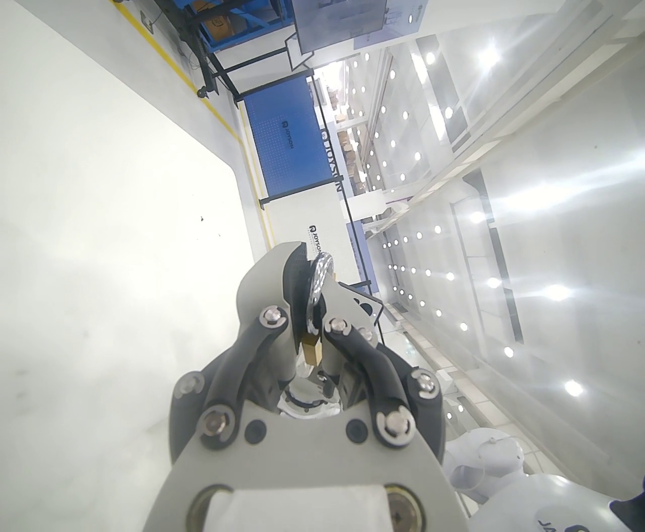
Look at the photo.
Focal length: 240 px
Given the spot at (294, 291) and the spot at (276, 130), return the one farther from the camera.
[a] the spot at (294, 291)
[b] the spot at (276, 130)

b

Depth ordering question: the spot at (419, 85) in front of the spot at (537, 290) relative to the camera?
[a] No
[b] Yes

a

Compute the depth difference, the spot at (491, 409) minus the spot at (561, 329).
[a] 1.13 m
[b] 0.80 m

a

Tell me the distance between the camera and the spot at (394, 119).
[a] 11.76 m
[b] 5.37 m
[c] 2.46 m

b

